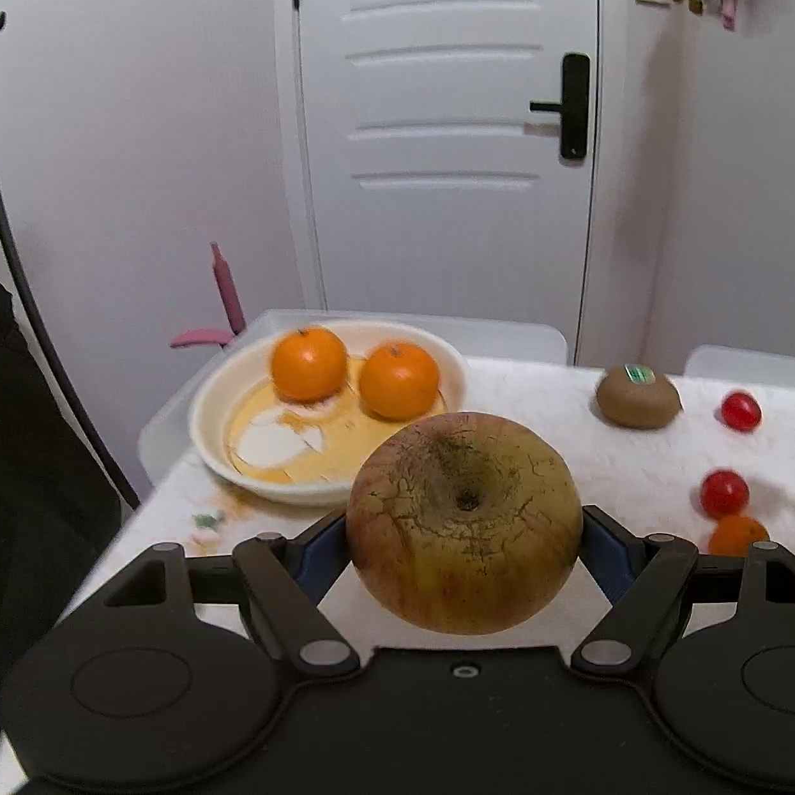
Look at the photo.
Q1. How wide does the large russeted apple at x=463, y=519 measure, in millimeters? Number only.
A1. 64

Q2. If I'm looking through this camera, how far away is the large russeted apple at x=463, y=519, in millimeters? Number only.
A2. 118

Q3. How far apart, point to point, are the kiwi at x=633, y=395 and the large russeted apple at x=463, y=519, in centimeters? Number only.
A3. 23

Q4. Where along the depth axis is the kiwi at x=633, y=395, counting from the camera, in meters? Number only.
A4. 0.31

